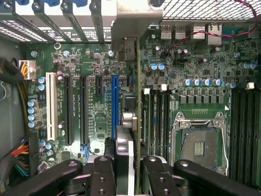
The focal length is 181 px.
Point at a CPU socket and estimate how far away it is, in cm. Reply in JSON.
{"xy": [199, 143], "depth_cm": 24.5}
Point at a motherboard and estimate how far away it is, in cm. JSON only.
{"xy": [104, 118], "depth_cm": 24.0}
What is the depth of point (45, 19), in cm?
14.2
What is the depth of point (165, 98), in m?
0.237
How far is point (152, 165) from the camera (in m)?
0.097
